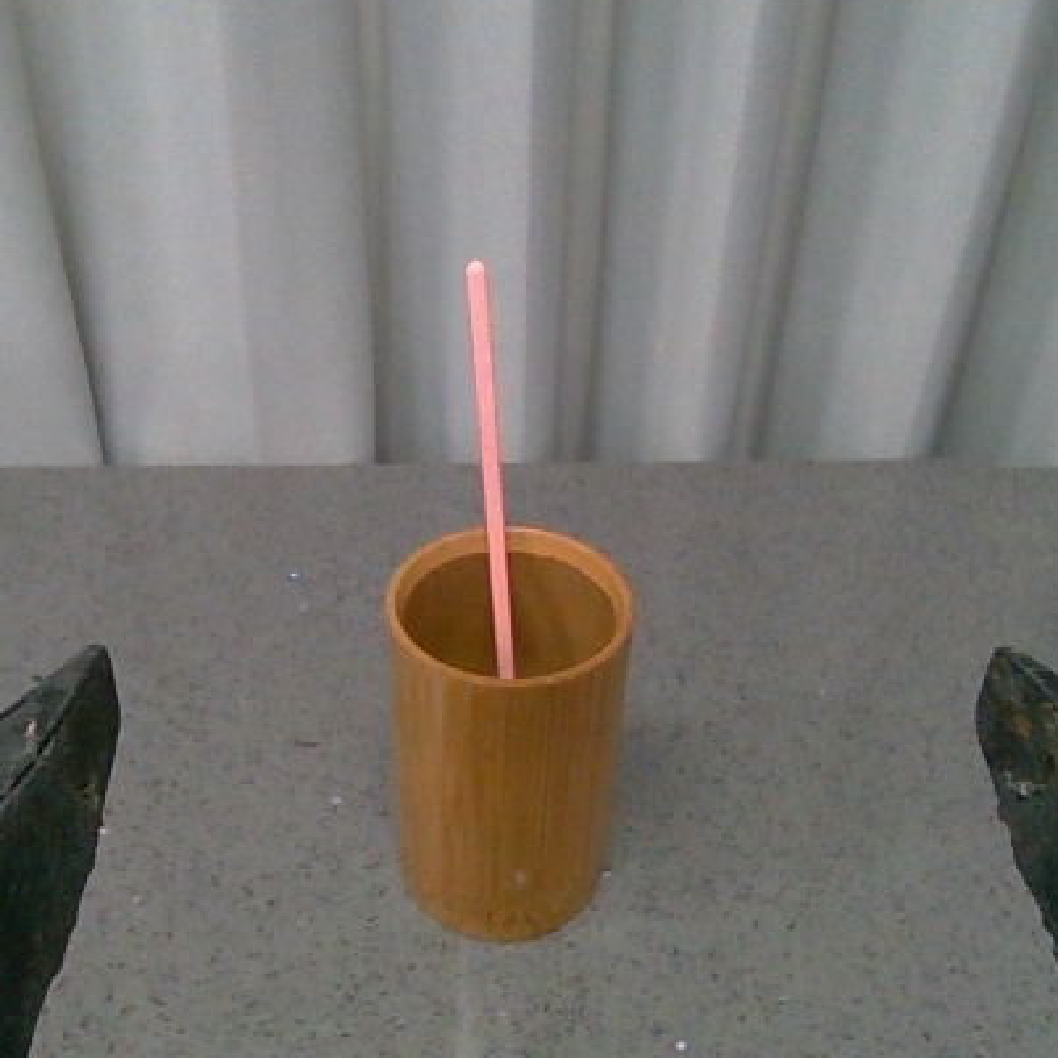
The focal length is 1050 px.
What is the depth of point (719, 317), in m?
0.630
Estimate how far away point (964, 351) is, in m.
0.673
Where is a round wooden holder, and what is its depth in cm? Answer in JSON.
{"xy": [511, 782], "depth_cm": 34.1}
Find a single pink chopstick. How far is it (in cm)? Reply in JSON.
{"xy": [488, 467], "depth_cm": 37.7}
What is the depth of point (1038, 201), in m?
0.626
